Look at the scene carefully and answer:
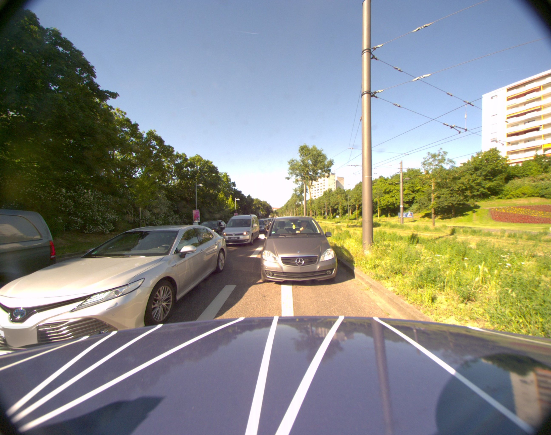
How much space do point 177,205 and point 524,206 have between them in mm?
54079

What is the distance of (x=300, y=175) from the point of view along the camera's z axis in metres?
20.9

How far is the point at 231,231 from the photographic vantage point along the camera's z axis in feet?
35.6

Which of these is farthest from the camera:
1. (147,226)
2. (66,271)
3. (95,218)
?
(147,226)

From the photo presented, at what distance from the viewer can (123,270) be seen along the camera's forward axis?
2937 mm

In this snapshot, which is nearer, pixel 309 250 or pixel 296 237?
pixel 309 250

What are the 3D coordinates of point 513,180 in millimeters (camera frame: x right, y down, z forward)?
(44276, -7346, 36115)

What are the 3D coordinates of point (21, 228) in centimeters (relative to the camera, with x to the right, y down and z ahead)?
(-465, 15, 352)

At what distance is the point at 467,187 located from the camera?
32.6 m

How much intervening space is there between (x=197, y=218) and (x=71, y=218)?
40.0 feet

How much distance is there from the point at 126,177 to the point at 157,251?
2061 cm

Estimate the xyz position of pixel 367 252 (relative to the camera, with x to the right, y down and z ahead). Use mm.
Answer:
(2903, 1056, 6162)

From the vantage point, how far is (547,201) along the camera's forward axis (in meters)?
30.3

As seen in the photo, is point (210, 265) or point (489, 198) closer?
point (210, 265)

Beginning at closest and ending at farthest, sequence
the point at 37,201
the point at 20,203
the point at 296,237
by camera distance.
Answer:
the point at 296,237
the point at 20,203
the point at 37,201

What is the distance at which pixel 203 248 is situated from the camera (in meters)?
4.79

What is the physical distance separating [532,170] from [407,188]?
18.9 metres

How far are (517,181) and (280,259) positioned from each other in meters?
53.2

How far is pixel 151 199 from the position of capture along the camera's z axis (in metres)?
22.6

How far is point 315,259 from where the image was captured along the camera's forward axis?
422 cm

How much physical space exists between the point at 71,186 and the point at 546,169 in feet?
227

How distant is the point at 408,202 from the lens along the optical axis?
180 ft

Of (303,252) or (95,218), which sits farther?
(95,218)
